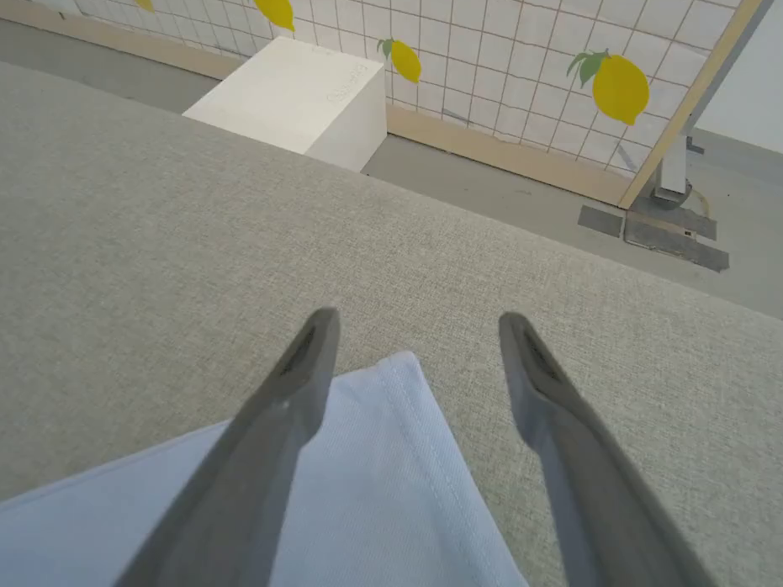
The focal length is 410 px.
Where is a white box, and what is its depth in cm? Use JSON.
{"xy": [303, 99], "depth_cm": 66.1}
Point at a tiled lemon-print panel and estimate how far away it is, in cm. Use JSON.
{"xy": [539, 56], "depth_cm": 59.8}
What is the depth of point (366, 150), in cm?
77.9
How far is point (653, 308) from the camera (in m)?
0.210
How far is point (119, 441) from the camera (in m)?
0.155
